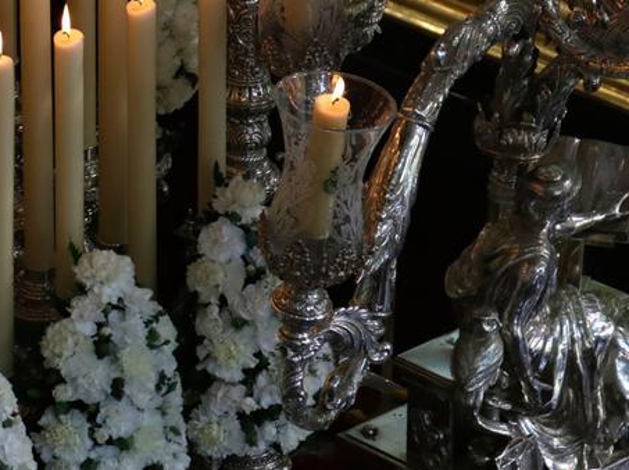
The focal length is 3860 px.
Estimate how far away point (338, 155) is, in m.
3.784
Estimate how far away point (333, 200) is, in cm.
381.2
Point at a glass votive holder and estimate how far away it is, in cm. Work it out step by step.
Position in the image: (322, 176)
Edges: (304, 286), (339, 74)
Apparent size = sqrt((339 - 304)^2 + (286 - 74)^2) = 215 px
True size ≈ 21.3 cm
Depth = focal length * true size / apparent size = 3860 * 21.3 / 215 = 382.4 cm
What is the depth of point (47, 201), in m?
4.183
